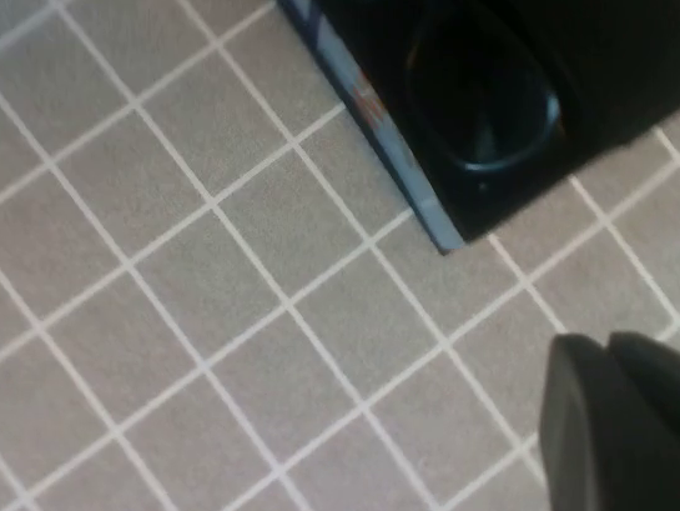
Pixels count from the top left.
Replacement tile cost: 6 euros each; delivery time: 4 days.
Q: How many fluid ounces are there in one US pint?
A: There are 16 US fluid ounces in one US pint.
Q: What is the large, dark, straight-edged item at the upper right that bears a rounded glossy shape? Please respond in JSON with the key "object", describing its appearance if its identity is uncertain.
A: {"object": "black box-like object"}
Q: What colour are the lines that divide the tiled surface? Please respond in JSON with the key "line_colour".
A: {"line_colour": "white"}
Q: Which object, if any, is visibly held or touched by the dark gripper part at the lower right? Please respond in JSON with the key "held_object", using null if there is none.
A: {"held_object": null}
Q: Range to pixel (x=668, y=321)? Tell me briefly.
A: Judging by eye, pixel (x=668, y=321) is 299 millimeters from the camera.
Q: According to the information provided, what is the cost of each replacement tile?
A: 6 euros
Q: What depth would a depth sensor at the camera report for pixel (x=448, y=54)? Tell me briefly.
A: Measured from the camera, pixel (x=448, y=54) is 263 millimeters away.
